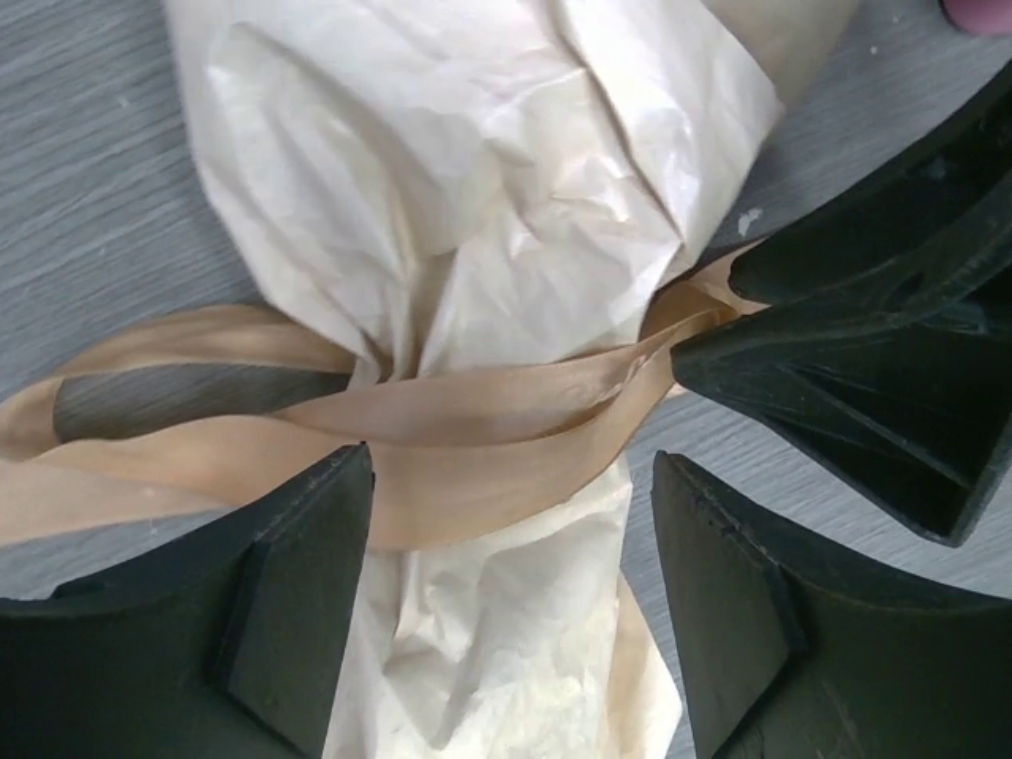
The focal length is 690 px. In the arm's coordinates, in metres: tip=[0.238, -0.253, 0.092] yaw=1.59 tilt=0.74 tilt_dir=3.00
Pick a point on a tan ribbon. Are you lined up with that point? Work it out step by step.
Tan ribbon: pixel (490, 441)
Spot straight below the gripper: (500, 452)
Offset right in the picture ≈ -0.002 m
Offset up in the picture ≈ 0.002 m
Picture right, in the arm's axes = (cos(yaw), sin(yaw)) = (cos(1.59), sin(1.59)) = (-0.019, 1.000)
Picture up, in the arm's axes = (-sin(yaw), cos(yaw)) = (-1.000, -0.019)
Move = offset right × picture right + offset up × picture up = -0.002 × (-0.019, 1.000) + 0.002 × (-1.000, -0.019) = (-0.002, -0.002) m
New position = tip + move = (0.238, -0.253) + (-0.002, -0.002) = (0.236, -0.255) m
Distance to move = √((-0.002)² + (-0.002)²) = 0.003 m
Lined up (within 0.02 m)? 0.003 < 0.02, so yes
